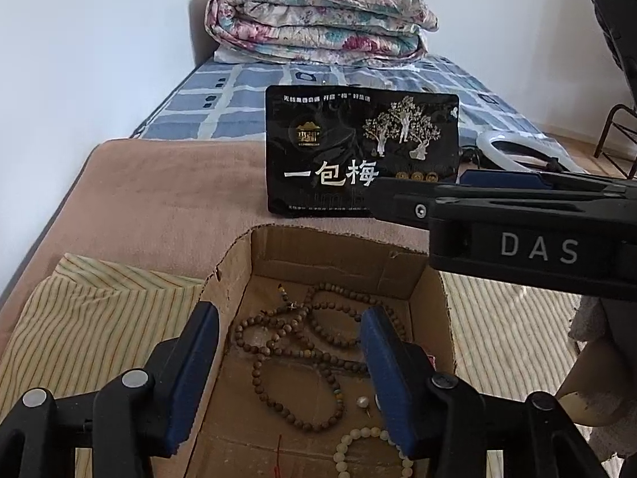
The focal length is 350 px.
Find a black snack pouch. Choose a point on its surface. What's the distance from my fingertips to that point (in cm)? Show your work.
Where the fingertips would meet: at (286, 313), depth ~ 13.1 cm
Black snack pouch: at (362, 147), depth ~ 39.2 cm
Ahead = object depth - fingertip depth = 39.2 - 13.1 = 26.1 cm
Right of the fingertips ~ 8.7 cm
Down from the fingertips ~ -12.0 cm
Distance = sqrt(ahead**2 + right**2 + down**2) = sqrt(26.1**2 + 8.7**2 + (-12.0)**2) = 30.0 cm
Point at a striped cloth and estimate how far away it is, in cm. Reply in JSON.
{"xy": [103, 319], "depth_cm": 28.0}
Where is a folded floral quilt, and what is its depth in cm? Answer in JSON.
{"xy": [319, 16], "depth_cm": 95.7}
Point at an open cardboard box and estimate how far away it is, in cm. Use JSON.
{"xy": [428, 312], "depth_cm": 26.3}
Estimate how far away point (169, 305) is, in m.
0.300
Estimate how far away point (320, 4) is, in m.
0.926
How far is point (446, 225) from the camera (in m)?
0.088
